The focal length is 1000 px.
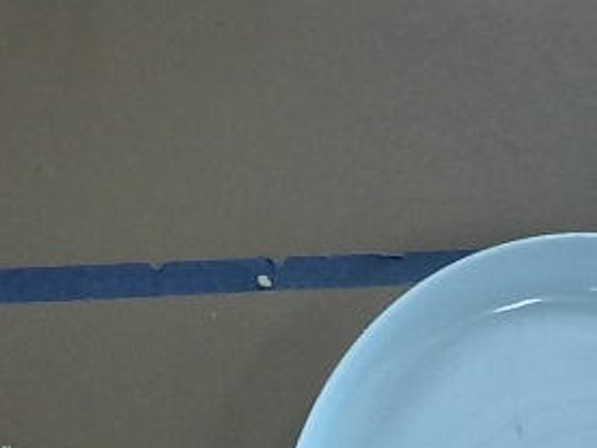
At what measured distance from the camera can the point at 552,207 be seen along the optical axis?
297 mm

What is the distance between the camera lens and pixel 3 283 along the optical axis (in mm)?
259

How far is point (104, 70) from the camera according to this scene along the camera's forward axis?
28.8 centimetres

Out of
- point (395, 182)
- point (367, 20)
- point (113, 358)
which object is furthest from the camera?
point (367, 20)

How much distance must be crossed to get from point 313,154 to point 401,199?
0.029m

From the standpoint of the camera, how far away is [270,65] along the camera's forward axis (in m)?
0.299

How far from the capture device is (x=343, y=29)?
308 mm

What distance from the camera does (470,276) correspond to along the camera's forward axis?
0.854 ft

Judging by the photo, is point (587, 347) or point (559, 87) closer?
point (587, 347)

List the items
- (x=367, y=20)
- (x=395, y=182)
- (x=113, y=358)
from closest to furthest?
(x=113, y=358) < (x=395, y=182) < (x=367, y=20)

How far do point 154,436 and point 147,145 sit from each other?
0.081 meters

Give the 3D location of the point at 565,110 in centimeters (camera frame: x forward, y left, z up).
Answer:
(31.1, -8.4, 3.5)

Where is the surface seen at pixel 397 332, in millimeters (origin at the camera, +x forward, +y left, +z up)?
(254, -25, -28)

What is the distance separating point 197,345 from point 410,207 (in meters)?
0.074

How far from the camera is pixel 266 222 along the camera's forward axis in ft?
0.914

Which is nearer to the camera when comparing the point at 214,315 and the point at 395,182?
the point at 214,315

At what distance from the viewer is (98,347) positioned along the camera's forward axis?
0.842 ft

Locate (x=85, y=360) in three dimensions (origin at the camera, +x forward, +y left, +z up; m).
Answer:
(0.255, 0.054, -0.035)

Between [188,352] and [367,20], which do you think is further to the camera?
[367,20]

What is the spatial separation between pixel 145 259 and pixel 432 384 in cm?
8.2

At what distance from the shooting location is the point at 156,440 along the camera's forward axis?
0.250m

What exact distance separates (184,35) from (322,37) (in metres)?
0.042
